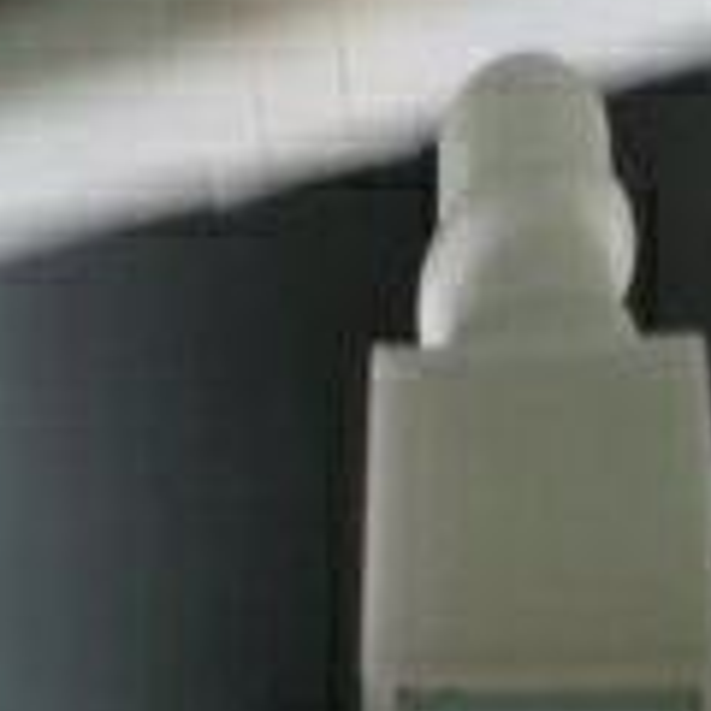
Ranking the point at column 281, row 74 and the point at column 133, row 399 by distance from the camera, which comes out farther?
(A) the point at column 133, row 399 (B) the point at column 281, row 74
A

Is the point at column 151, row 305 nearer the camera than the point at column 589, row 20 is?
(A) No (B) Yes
A

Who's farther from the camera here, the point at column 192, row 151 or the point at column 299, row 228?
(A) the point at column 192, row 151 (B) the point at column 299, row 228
B

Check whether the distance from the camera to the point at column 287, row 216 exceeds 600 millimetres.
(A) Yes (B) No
B

